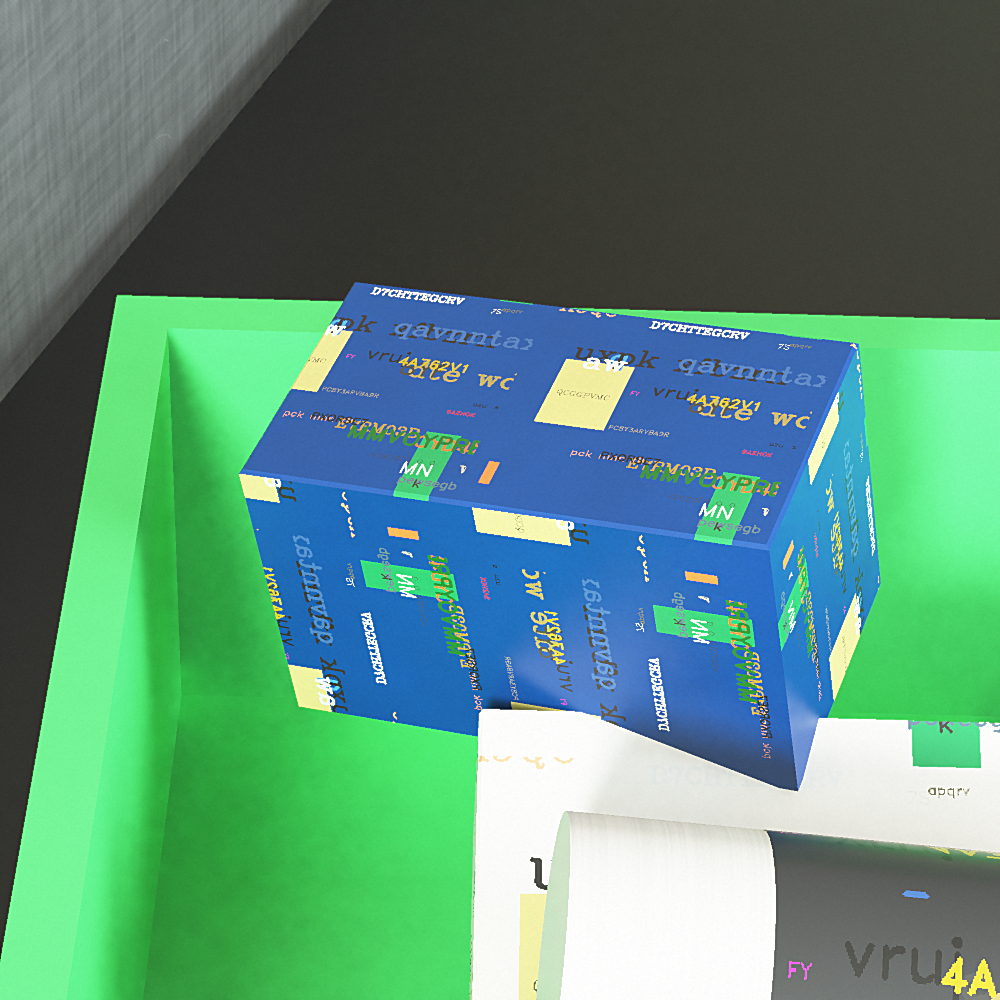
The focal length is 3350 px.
For this image, determine the depth of the box seen at [570, 522]. In centimeters, please. Answer: 68.9 cm
So how far is the box seen at [570, 522] from the surface at [466, 746]? In centimeters, please. Answer: 19.2 cm
camera to the surface at [56, 227] distance pls
In centimeters, please. Answer: 104.2 cm
Please report the distance between the lens and the surface at [466, 746]. In centimeters, please. Answer: 87.1 cm
Estimate depth: the surface at [215, 174]. In centimeters, please. Answer: 109.7 cm
